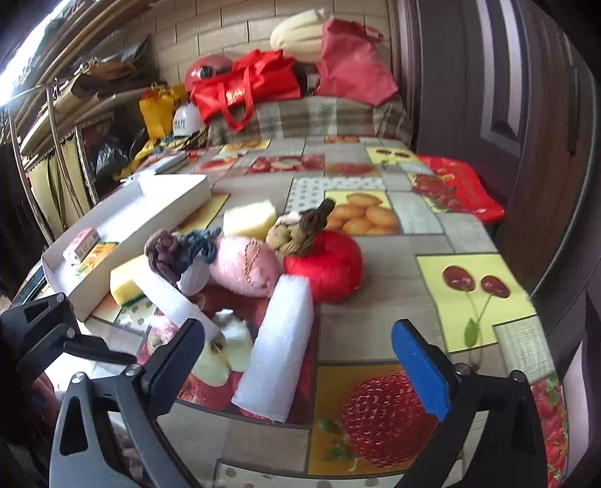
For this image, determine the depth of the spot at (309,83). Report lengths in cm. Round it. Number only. 74
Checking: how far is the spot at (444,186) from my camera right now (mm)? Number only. 348
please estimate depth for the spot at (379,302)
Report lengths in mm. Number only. 189
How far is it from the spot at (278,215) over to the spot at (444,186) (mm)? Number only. 304
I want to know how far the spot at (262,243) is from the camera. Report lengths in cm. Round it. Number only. 18
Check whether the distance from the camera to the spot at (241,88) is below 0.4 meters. No.
